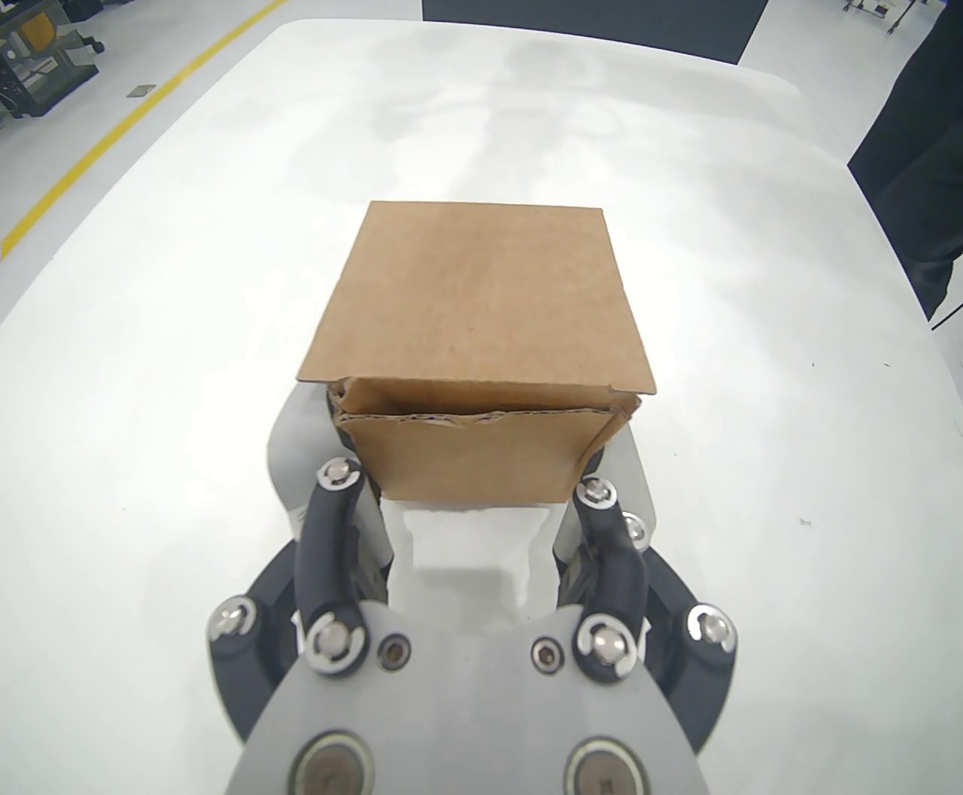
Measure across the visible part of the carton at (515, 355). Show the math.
Actual span: about 7.9 cm
Opposite edges: (309, 348), (647, 360)
Span in pixels = sqrt((647 - 309)^2 + (360 - 348)^2) = 338 px
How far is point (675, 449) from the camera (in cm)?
17.0
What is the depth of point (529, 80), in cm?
32.1
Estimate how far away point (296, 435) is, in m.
0.086
